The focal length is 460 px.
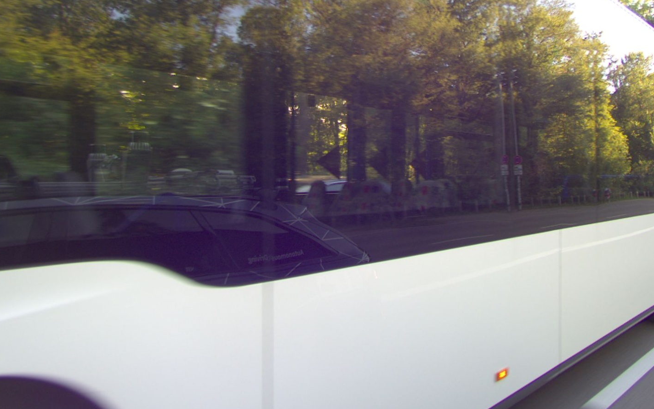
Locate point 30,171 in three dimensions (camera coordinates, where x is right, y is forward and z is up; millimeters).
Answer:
(-1877, 2952, 207)

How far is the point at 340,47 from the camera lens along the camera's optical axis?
1.76 m

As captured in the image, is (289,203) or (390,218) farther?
(390,218)

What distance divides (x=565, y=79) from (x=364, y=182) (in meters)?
3.66

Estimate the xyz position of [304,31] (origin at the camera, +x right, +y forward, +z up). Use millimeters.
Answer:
(-72, 1491, 553)

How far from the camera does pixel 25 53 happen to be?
3073 millimetres

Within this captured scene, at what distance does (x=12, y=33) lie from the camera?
2.91 meters

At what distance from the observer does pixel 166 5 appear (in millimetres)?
1205

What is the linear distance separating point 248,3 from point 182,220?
8.83 feet

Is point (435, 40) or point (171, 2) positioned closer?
point (171, 2)

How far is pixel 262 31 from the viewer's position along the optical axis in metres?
1.43

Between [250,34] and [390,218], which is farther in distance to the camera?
[390,218]

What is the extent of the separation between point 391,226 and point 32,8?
3.43 m

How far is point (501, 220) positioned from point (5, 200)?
5.20 m

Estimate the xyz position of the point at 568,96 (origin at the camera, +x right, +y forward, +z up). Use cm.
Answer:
(369, 676, 158)

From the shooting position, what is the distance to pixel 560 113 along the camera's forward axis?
297 inches

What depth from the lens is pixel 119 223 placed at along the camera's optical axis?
2592mm

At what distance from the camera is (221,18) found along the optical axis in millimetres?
1263

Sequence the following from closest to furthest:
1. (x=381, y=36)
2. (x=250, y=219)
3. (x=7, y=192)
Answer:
1. (x=381, y=36)
2. (x=7, y=192)
3. (x=250, y=219)

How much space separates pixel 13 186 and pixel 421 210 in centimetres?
429

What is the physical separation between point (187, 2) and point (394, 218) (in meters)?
3.73

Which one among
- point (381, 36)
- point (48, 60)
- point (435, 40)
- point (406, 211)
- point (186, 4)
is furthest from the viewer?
point (406, 211)

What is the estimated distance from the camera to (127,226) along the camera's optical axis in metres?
2.61
